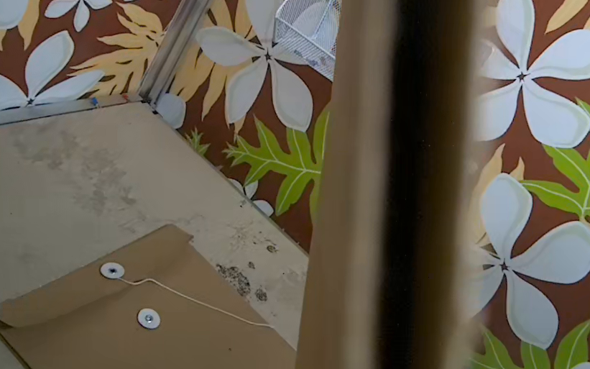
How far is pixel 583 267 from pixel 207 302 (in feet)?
1.742

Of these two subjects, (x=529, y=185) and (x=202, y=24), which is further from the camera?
(x=202, y=24)

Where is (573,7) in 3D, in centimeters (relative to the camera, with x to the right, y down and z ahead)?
(37.9, -22.5, 59.3)

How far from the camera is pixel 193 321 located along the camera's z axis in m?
0.596

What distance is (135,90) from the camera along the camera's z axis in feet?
3.039

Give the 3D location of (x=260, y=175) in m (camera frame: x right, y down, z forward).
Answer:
(-0.056, -0.019, 0.902)

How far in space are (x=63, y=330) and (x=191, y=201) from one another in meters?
0.271

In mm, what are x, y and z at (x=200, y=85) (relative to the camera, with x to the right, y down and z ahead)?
(-166, -174, 911)

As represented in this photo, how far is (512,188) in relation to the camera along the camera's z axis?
692 millimetres

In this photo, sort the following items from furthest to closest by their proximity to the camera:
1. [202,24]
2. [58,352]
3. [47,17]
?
[202,24] → [47,17] → [58,352]

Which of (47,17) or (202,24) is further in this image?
(202,24)

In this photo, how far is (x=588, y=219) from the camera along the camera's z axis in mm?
652

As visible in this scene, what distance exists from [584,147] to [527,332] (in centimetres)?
28.9

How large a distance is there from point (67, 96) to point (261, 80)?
29.7 cm

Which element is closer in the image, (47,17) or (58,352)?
(58,352)

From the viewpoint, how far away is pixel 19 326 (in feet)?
1.613

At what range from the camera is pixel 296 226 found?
0.893 m

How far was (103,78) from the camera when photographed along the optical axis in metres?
0.835

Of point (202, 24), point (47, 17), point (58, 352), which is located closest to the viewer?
point (58, 352)

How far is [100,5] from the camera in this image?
71.4cm

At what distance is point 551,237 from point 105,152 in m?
0.658

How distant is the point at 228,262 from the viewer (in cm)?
69.8

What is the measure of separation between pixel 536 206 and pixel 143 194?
1.852ft
